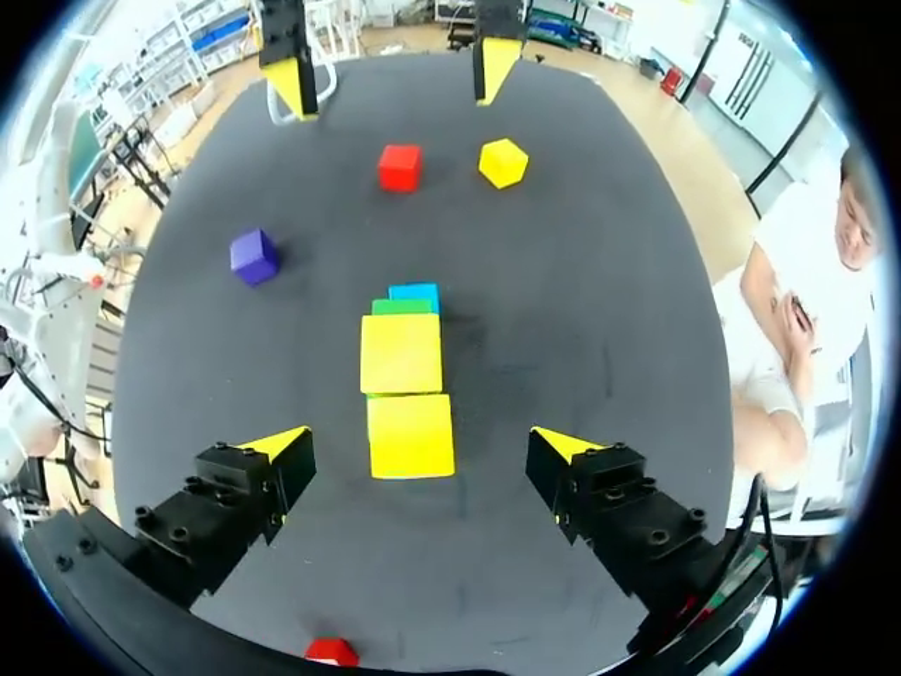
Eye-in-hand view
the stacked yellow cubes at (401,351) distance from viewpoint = 11.0 cm
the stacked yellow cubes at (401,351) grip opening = 2.8 cm
